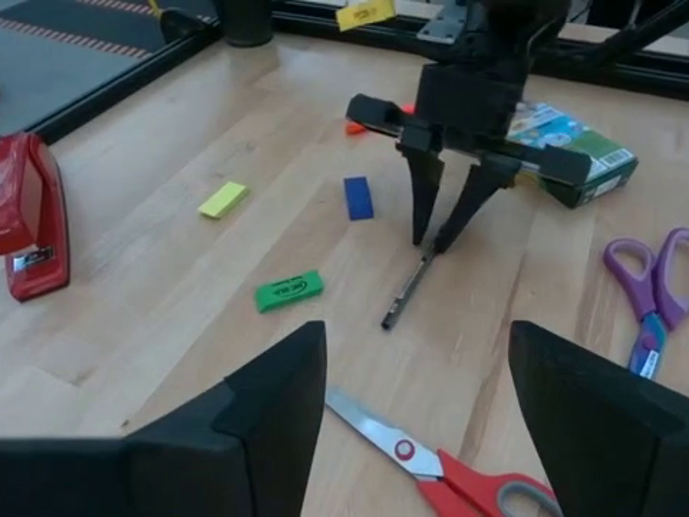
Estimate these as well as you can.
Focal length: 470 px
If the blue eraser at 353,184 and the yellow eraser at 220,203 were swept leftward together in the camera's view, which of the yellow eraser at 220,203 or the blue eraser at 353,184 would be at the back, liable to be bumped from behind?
The blue eraser.

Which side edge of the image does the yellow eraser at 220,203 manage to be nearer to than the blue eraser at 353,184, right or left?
Left.

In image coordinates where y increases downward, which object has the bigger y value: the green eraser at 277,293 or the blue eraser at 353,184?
The green eraser.

